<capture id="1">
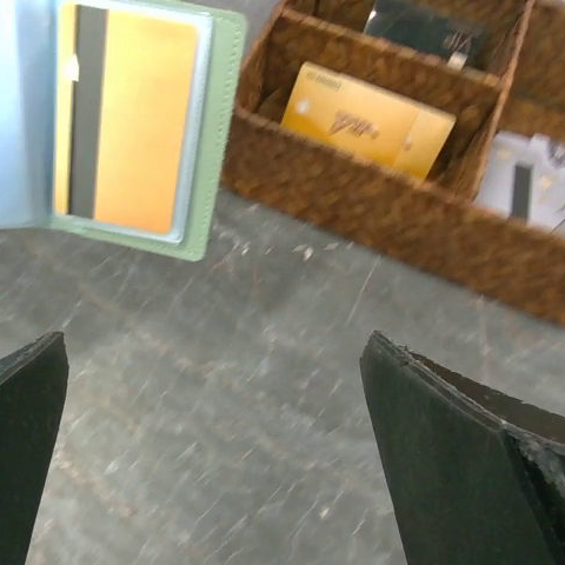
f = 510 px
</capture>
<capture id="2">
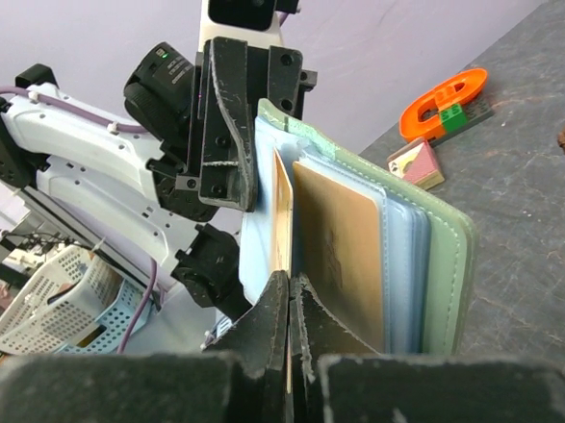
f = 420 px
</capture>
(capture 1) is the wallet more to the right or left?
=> left
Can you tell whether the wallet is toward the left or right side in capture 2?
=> right
